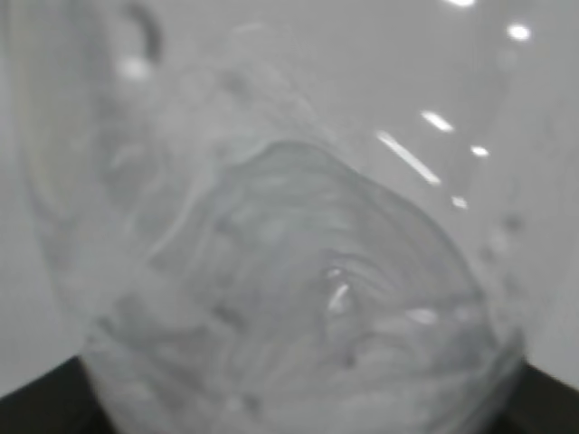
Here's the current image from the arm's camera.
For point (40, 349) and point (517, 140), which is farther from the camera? point (517, 140)
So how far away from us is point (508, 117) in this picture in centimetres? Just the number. 34.5
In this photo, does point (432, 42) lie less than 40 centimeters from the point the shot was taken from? yep
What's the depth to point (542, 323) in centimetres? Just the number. 32.9
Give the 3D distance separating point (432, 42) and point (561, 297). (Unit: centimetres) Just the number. 21.4
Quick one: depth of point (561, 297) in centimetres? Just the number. 33.3
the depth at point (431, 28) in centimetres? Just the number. 33.4
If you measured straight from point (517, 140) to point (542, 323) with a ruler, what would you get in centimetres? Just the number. 13.7
